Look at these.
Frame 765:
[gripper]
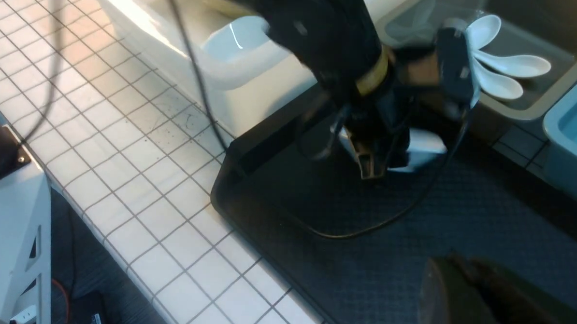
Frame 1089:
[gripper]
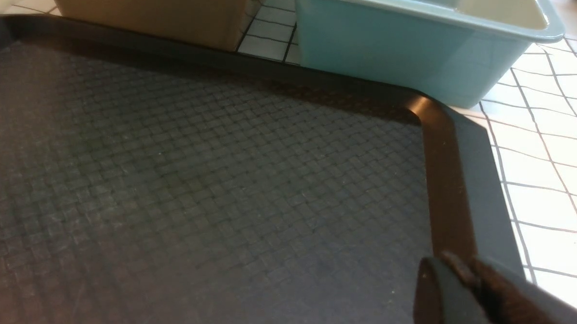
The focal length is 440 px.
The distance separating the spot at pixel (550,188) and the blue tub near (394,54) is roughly 15.4 cm.
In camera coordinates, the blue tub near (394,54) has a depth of 35.4 cm.
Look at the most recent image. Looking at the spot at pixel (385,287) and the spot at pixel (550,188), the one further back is the spot at pixel (550,188).
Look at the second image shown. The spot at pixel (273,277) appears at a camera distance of 23.8 cm.
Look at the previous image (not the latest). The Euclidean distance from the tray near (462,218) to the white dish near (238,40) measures 38.6 cm.
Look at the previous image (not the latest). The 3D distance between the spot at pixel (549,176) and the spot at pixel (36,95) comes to 68.5 cm.
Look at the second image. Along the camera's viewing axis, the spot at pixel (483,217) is 25.7 cm out.
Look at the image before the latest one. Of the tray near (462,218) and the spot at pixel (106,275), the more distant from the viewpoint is the spot at pixel (106,275).
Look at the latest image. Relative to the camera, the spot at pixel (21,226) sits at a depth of 24.3 cm.
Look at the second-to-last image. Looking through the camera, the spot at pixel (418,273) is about 46.3 cm away.
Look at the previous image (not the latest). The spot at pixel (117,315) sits 123.7 cm from the camera.
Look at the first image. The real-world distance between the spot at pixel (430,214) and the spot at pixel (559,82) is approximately 20.8 cm.
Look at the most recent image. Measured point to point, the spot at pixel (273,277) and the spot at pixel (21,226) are 14.3 cm apart.
